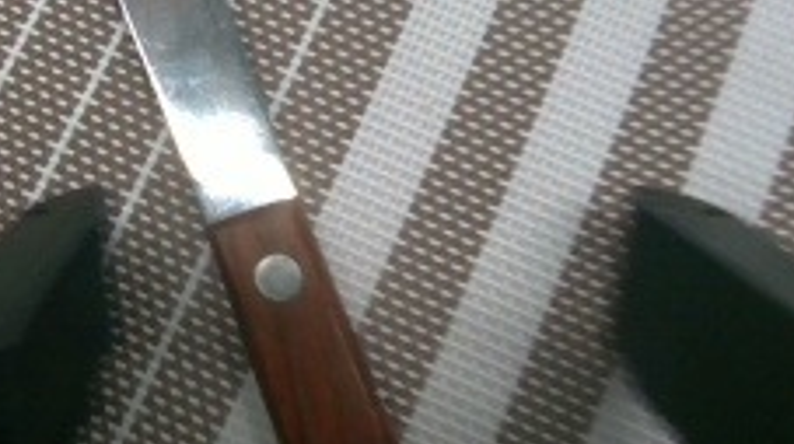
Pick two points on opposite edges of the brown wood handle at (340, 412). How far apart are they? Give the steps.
True size ≈ 1.1 cm
Endpoints: (280, 436), (374, 399)
Size in the image = √((374 − 280)² + (436 − 399)²) = 101 px
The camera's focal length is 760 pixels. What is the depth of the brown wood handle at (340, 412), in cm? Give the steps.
Distance = focal length × true size ÷ size in the image = 760 × 1.1 ÷ 101 = 8.3 cm
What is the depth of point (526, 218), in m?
0.107
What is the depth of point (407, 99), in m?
0.109
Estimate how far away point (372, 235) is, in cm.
10.6
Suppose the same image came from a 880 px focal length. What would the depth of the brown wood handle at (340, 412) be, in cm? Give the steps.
Distance = focal length × true size ÷ size in the image = 880 × 1.1 ÷ 101 = 9.6 cm
